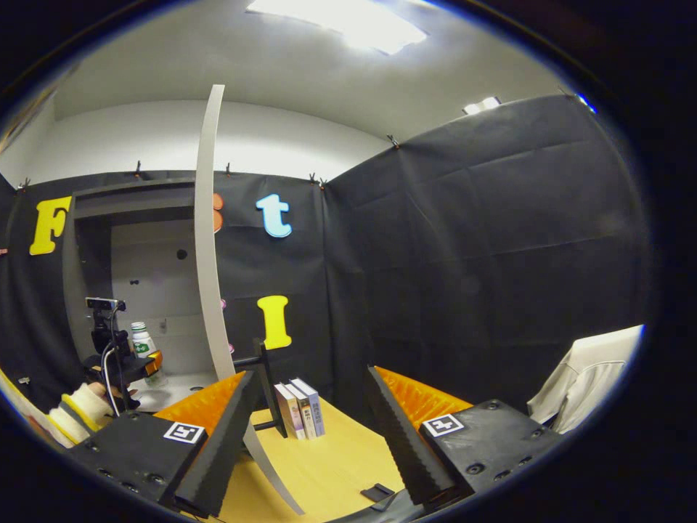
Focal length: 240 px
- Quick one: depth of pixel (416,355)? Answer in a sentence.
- Along the camera's viewing axis, pixel (416,355) is 0.757 m out.
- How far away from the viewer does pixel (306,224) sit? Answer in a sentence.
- Along the camera's viewing axis, pixel (306,224) is 0.988 m out.
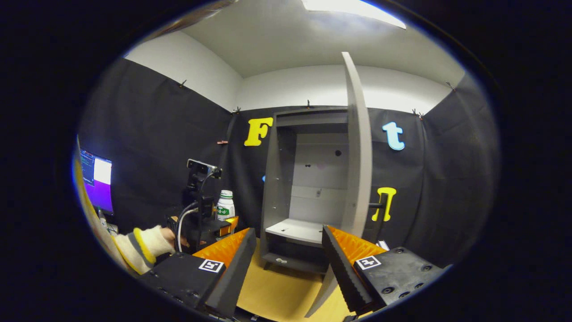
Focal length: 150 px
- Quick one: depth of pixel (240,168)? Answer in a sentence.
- Along the camera's viewing axis, pixel (240,168) is 1.005 m out.
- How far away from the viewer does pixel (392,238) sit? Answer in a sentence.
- Along the camera's viewing axis, pixel (392,238) is 0.615 m out.
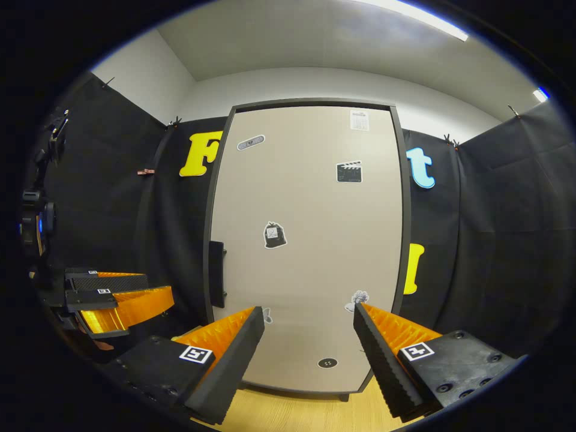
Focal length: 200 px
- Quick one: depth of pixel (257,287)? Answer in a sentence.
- Along the camera's viewing axis, pixel (257,287) is 0.297 m out.
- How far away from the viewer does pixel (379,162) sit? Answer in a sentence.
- Along the camera's viewing axis, pixel (379,162) is 0.270 m out.
